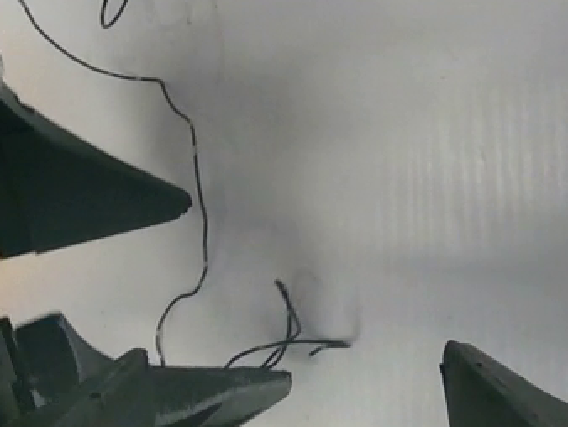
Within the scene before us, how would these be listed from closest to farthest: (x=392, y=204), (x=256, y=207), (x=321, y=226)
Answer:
(x=392, y=204), (x=321, y=226), (x=256, y=207)

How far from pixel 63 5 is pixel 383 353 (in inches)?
9.35

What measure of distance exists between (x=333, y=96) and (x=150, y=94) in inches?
4.05

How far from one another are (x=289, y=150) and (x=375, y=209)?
43 mm

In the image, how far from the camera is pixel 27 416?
0.331ft

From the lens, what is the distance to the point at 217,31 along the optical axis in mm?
264

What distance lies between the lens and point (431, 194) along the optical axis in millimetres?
205

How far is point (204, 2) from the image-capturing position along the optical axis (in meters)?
0.267

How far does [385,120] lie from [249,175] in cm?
6.6

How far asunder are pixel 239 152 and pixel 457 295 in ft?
0.347

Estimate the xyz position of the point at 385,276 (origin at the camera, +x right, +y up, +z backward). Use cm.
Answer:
(3.4, -2.1, -21.9)

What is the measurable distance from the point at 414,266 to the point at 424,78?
0.059 meters

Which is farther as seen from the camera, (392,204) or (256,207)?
(256,207)

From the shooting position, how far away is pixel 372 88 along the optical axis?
0.217 metres

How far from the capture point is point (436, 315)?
0.207 m

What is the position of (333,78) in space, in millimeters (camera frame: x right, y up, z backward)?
(17, 45, -227)

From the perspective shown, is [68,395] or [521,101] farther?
[521,101]

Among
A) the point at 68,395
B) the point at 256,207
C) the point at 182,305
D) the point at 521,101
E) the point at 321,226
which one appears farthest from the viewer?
the point at 182,305

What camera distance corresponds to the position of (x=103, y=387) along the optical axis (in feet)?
0.373

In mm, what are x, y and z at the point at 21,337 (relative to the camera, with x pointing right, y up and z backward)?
(-75, -35, -186)

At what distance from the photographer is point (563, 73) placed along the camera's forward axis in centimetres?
17.5

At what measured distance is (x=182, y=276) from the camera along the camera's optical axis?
29.4 cm

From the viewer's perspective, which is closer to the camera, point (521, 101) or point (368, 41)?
point (521, 101)
